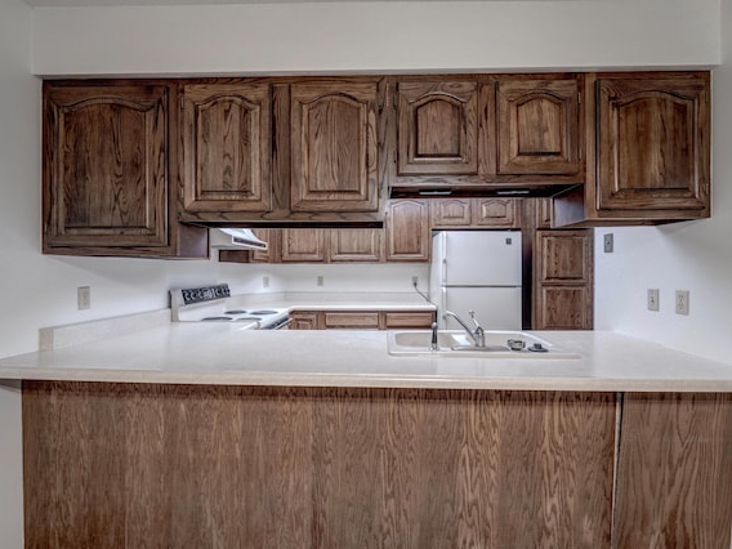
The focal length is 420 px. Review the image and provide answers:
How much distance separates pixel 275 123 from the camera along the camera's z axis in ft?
5.77

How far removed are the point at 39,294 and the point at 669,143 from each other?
8.65 feet

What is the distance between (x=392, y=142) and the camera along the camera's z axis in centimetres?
173

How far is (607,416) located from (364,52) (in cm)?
169

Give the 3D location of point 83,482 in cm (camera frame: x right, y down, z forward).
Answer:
(-110, 81, 165)

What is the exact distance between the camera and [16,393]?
166 cm

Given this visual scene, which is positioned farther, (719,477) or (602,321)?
(602,321)

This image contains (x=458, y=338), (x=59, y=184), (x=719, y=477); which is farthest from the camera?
(x=458, y=338)

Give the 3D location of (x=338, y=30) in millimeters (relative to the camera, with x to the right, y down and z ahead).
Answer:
(-112, -1002, 1710)

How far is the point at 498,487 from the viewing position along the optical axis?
4.97 ft

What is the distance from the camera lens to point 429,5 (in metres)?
1.68

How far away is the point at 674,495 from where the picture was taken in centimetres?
148

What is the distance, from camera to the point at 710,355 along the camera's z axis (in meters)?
1.59

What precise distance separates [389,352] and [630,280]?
4.49 ft

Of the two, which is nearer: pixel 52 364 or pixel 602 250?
pixel 52 364

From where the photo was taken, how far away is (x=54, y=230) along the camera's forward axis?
178 cm

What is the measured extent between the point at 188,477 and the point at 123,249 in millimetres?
991

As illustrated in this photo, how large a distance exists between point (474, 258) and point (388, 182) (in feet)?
7.13

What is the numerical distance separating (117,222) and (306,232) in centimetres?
255

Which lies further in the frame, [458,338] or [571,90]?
[458,338]

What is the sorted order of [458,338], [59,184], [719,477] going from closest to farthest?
1. [719,477]
2. [59,184]
3. [458,338]

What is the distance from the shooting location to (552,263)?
379 centimetres

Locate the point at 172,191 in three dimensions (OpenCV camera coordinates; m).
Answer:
(-0.82, -0.35, 1.78)
